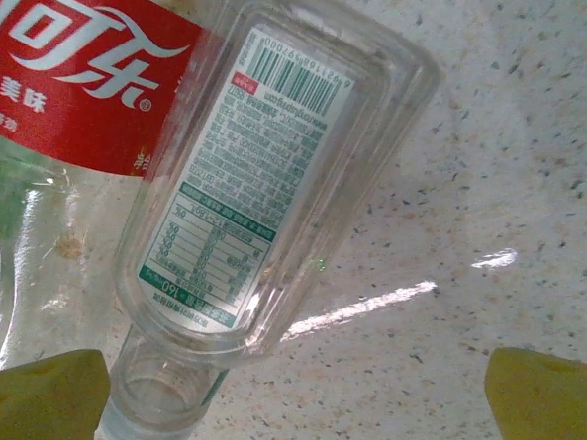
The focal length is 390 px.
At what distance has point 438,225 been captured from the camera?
5.71 inches

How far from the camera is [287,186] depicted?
92mm

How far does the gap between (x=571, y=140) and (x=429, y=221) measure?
0.05 meters

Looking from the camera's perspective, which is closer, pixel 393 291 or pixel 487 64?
pixel 487 64

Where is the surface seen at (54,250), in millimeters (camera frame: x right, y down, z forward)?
(-110, 14, 176)

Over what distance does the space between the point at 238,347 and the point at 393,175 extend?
82 millimetres

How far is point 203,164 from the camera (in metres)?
0.09

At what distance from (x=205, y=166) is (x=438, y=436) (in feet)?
0.52

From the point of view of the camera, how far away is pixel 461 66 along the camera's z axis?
130mm

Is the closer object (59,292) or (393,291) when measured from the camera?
(393,291)

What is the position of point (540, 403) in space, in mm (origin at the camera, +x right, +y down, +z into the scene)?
(48, 36, 75)

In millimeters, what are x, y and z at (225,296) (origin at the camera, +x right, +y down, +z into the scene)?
(-18, 20, 102)

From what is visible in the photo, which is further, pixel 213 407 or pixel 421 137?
pixel 213 407

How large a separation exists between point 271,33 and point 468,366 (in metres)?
0.15

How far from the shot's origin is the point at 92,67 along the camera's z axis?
9.1 centimetres

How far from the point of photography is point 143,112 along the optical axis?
101mm

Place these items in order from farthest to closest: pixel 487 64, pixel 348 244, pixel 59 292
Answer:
pixel 59 292, pixel 348 244, pixel 487 64

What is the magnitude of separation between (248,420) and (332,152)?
0.15m

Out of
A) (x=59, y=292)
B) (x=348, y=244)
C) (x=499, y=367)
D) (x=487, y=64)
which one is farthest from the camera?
(x=59, y=292)

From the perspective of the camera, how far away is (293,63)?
84mm

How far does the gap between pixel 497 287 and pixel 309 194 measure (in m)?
0.10

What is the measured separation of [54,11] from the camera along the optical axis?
0.09 meters

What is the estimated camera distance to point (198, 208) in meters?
0.10
